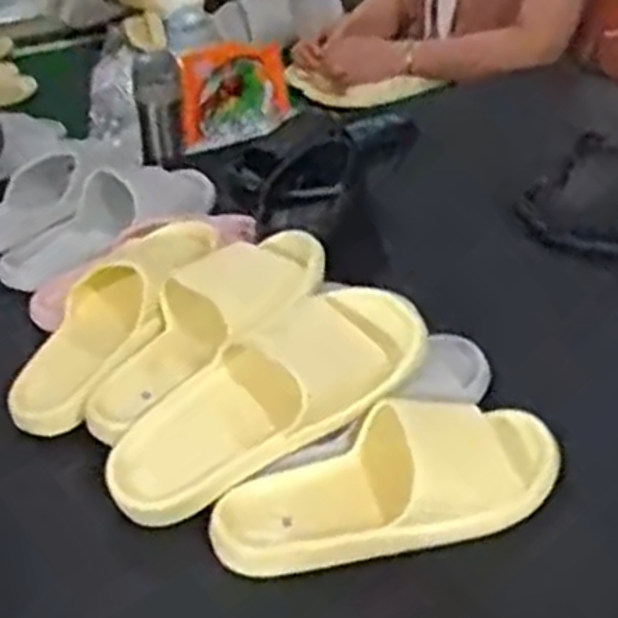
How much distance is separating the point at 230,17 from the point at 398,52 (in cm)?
41.9

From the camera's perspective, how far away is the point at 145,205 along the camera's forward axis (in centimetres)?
123.9

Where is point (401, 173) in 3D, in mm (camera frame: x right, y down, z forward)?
(105, -154, 1195)

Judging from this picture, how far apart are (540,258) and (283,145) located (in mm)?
362

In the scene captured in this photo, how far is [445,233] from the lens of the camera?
113.0 centimetres

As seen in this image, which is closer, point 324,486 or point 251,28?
point 324,486

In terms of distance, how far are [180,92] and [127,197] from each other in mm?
265

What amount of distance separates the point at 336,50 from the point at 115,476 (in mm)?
1345

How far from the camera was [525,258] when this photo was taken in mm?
1117

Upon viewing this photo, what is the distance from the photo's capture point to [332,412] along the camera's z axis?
2.529 ft

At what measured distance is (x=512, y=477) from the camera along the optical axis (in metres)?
0.734

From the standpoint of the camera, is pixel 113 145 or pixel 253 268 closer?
pixel 253 268

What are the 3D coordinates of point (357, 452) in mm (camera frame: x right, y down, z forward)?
(35, 102, 751)

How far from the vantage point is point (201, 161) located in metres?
1.362

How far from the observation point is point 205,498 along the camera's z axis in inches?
29.13

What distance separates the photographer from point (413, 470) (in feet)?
2.352

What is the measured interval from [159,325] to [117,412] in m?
0.079

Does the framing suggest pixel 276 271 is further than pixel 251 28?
No

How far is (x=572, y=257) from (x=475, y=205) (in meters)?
0.119

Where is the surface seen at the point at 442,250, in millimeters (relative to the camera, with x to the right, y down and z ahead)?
(143, -63, 1122)

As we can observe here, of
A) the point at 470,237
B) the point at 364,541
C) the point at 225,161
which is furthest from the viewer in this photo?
the point at 225,161

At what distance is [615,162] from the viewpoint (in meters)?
1.118

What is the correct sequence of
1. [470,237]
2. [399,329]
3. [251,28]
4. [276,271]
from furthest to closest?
[251,28]
[470,237]
[276,271]
[399,329]
